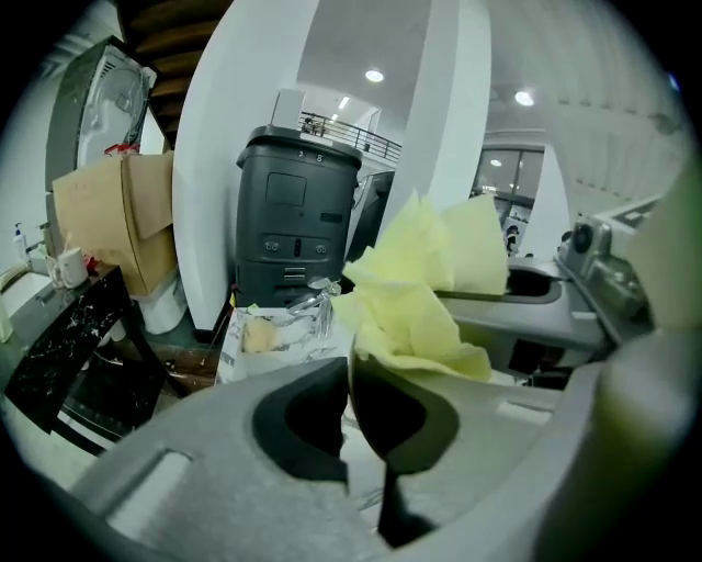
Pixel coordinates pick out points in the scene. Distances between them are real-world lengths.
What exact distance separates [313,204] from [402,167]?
406 millimetres

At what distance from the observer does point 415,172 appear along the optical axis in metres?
0.513

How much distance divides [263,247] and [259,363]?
51.2cm

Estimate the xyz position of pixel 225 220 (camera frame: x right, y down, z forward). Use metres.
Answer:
(-0.675, -0.311, 0.749)

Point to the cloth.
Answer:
(422, 303)

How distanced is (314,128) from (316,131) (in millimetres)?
109

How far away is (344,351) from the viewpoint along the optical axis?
1.341 ft

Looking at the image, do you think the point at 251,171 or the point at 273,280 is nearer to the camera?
the point at 251,171

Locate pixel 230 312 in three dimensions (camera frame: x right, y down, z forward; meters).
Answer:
(-0.684, 0.202, 0.824)

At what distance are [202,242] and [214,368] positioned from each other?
1.990 feet

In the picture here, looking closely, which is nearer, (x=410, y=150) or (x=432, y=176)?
(x=432, y=176)

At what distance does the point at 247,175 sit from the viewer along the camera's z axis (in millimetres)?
550

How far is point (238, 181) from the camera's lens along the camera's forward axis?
2.667ft

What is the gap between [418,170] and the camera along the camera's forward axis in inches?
19.59

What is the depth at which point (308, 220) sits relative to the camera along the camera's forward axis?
707 millimetres

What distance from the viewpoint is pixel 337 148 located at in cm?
56.1

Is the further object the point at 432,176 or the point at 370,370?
the point at 432,176

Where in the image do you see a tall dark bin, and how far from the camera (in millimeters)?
[293,218], 676 millimeters

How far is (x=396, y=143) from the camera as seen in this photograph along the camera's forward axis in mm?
4684
